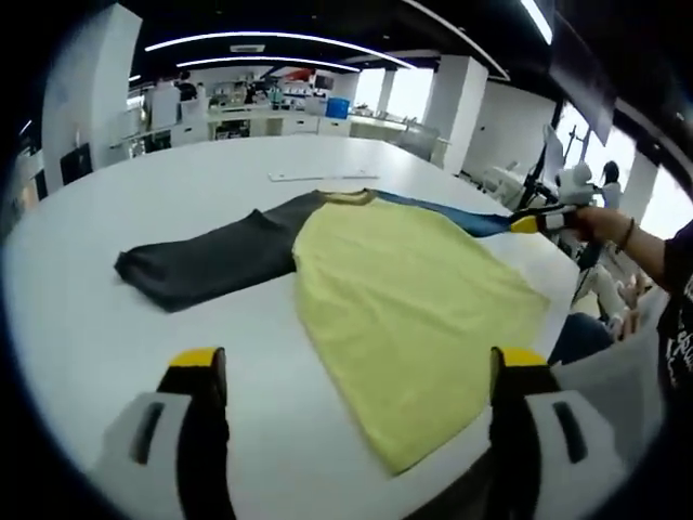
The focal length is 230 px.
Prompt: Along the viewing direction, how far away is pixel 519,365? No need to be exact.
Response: 0.07 m

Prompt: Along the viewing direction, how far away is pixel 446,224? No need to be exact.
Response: 0.43 m

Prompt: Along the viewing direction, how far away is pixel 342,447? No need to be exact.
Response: 0.13 m

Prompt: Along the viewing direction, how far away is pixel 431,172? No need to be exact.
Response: 0.82 m

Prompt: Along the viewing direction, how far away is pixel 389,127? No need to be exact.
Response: 2.83 m

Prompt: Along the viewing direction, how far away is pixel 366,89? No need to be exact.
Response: 5.82 m

